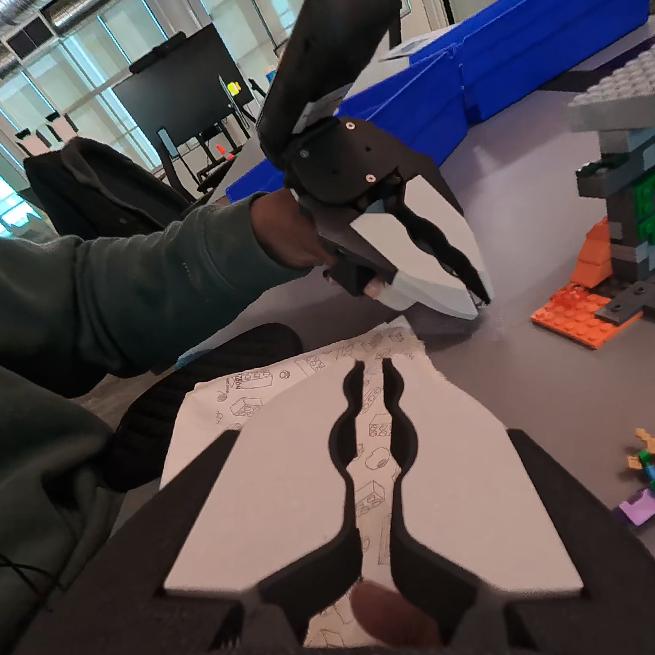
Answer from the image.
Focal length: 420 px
Work out how far the white paper bag located at (252, 386) is from the camera's viewpoint. Report lengths in cm. Tell me briefly. Answer: The depth is 29.4 centimeters.
Would you say the dark green sleeve located at (144, 288) or pixel (458, 90) is farther from the camera? Tell me briefly. Answer: The more distant is pixel (458, 90).
Which sits further from the lens, pixel (353, 449) or pixel (171, 193)? Tell me briefly. Answer: Looks like pixel (171, 193).
Pixel (417, 634) vs pixel (218, 508): how much deeper into the scene is the first, in cm? Tell me briefly. Answer: Depth difference is 5.3 centimeters.
what depth is pixel (546, 317) at
Report lengths in cm. Tell me briefly. Answer: Pixel (546, 317) sits about 23.2 centimeters away.
Compute the norm of the vector from the dark green sleeve located at (144, 288) to the white paper bag located at (252, 386). Report lengths in cm. Tell me briefly. Answer: roughly 16.5 centimeters
How long would a straight line from pixel (417, 634) to pixel (353, 449) be, in cm? Tell me briefly. Answer: Roughly 8.1 centimeters in a straight line.
Could you estimate how far pixel (621, 95) is from the camera, in cm? Tell me briefly. Answer: I'd estimate 18.2 centimeters.
